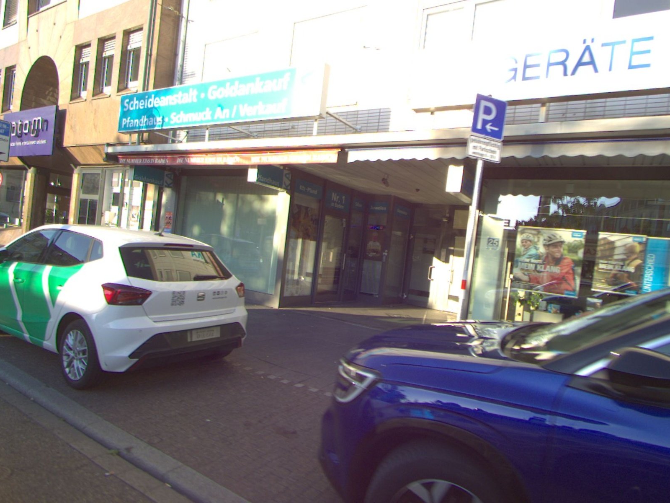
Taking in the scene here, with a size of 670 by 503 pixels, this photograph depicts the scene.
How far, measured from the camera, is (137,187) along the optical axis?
1271 cm

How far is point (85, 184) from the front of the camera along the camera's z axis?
46.3ft

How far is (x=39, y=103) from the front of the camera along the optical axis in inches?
645

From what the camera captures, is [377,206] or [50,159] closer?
[377,206]

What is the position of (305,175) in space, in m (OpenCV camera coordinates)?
(-0.63, -1.64, 9.33)

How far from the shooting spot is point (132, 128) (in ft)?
32.4

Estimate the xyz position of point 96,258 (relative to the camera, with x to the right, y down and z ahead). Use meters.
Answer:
(-2.21, 0.07, 4.01)

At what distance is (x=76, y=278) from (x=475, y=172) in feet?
17.3

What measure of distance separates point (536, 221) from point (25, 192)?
20564mm

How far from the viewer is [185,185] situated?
37.8 ft

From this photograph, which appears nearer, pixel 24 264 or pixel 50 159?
pixel 24 264

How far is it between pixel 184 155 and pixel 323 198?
3.15 m

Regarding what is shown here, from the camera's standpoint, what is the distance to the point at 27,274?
4.47 m

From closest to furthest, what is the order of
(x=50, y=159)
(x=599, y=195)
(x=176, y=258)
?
(x=176, y=258) < (x=599, y=195) < (x=50, y=159)

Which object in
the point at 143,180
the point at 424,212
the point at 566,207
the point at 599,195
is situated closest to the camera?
the point at 599,195

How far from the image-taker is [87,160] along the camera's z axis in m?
13.7

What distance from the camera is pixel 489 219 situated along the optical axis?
667 cm

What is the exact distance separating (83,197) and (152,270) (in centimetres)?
1213

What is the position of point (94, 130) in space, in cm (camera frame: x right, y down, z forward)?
(-704, -341, 1275)

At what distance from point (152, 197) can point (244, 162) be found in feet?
17.0

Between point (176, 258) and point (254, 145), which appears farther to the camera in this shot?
point (254, 145)

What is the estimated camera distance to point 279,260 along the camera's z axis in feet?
29.6

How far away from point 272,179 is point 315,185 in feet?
4.82
